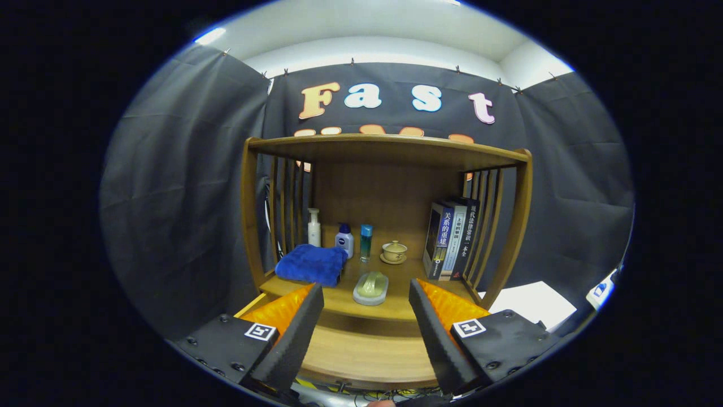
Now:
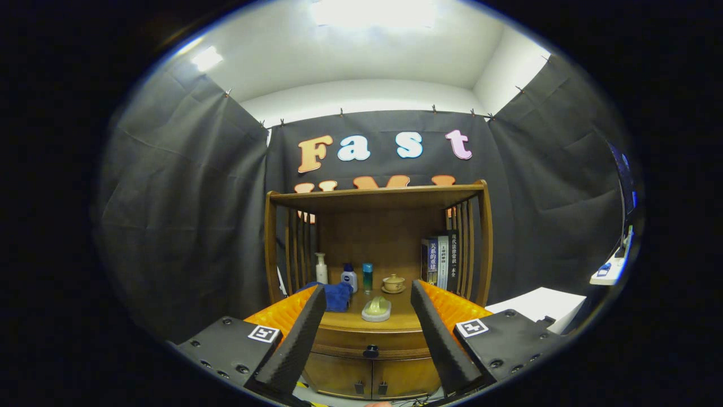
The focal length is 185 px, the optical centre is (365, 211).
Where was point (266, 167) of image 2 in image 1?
[265, 115]
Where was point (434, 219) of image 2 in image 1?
[449, 181]
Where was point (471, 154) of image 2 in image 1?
[494, 119]
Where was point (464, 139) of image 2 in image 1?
[488, 103]
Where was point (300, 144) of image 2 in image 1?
[304, 91]
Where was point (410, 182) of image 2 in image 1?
[424, 135]
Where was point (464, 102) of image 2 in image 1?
[490, 71]
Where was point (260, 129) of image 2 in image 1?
[260, 79]
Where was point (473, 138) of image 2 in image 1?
[497, 105]
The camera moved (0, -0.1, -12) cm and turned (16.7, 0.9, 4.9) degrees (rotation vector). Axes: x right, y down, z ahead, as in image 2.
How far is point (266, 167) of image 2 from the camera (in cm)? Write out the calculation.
Same point in image 1: (265, 115)
Lens distortion: too large to triangulate
Estimated depth ≈ 136.5 cm
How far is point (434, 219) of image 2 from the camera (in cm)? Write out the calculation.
Same point in image 1: (449, 181)
Lens distortion: too large to triangulate
Estimated depth ≈ 75.7 cm
